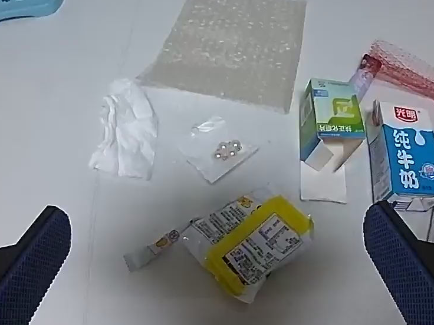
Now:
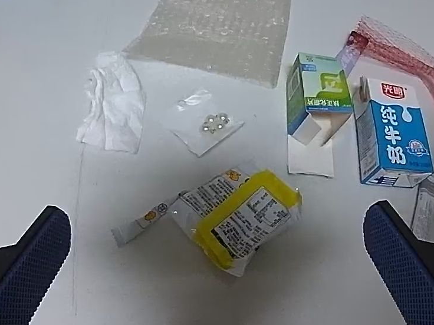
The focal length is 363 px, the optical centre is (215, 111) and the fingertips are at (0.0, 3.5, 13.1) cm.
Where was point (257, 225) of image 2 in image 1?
[268, 251]
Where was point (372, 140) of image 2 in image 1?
[385, 164]
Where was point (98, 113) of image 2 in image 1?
[111, 140]
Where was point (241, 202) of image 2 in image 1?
[253, 229]
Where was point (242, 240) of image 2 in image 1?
[253, 267]
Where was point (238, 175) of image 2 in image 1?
[250, 201]
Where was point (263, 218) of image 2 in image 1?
[274, 245]
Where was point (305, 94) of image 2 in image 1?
[317, 120]
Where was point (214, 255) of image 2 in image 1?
[226, 281]
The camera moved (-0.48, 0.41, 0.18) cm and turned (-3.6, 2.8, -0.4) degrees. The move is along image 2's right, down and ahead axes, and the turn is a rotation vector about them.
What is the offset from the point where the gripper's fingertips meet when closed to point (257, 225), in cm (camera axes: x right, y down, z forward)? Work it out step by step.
In image 1: (268, 251)
Lens distortion: too large to triangulate
Depth by eye ≈ 29.7 cm
Right of the camera ≈ 3.6 cm
Down from the camera ≈ 9.7 cm
From the fingertips = (right, down, depth) - fingertips = (3.6, 9.7, 29.7) - (0.0, 3.5, 13.1) = (3.6, 6.2, 16.6) cm
Is that point where the fingertips would close? no
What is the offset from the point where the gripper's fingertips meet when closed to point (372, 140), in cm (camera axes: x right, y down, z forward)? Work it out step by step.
In image 1: (385, 164)
Lens distortion: too large to triangulate
Depth by eye ≈ 32.8 cm
Right of the camera ≈ 15.3 cm
Down from the camera ≈ 2.8 cm
From the fingertips = (right, down, depth) - fingertips = (15.3, 2.8, 32.8) - (0.0, 3.5, 13.1) = (15.3, -0.7, 19.7) cm
Is that point where the fingertips would close? no
